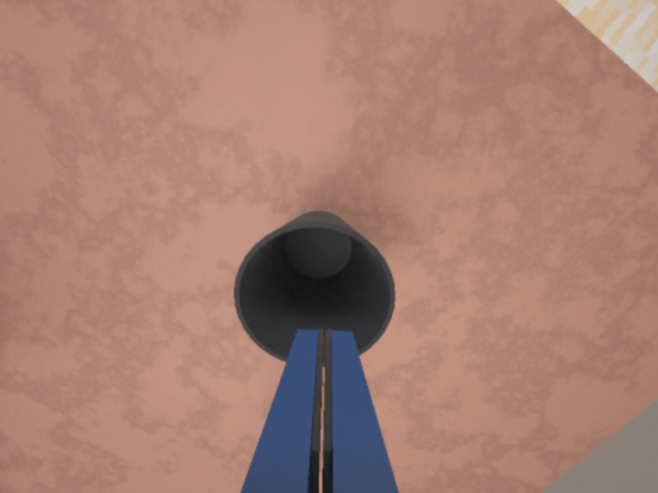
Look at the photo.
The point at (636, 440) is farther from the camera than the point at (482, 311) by 0.123 meters.
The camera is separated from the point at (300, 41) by 0.219 meters.
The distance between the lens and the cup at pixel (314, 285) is 0.260 meters.
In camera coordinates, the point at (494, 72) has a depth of 0.227 meters.
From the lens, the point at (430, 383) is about 0.312 meters away.
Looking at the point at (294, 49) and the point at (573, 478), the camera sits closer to the point at (294, 49).
